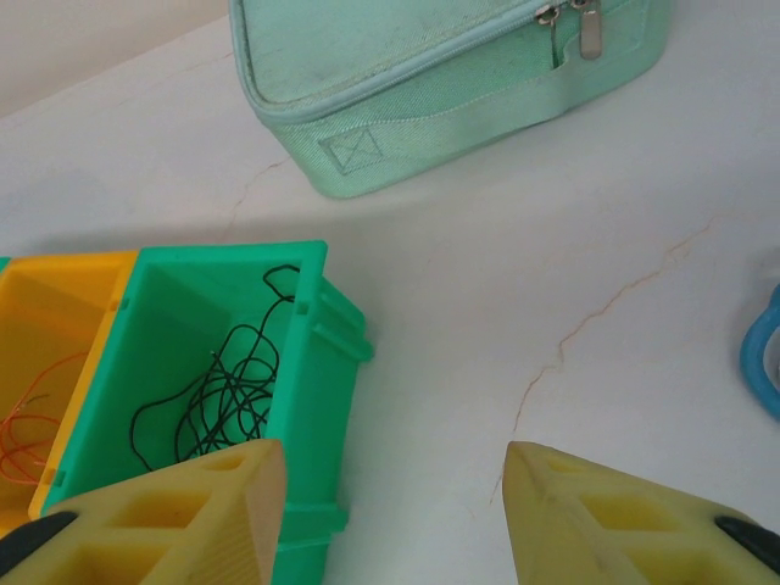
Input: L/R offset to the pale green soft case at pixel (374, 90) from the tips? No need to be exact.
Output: left 10 millimeters
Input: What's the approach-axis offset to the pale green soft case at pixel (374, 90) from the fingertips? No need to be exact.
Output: 204 millimeters
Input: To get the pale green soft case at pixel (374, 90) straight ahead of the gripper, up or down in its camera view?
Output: up
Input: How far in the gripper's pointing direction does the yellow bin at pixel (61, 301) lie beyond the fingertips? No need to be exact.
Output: 212 millimeters
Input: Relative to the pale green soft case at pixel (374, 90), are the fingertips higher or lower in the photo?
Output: lower
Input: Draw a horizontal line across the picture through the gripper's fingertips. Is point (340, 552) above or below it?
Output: below
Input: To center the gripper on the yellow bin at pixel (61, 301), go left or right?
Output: left
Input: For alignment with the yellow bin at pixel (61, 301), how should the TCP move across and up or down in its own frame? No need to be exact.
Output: left 223 millimeters and down 77 millimeters
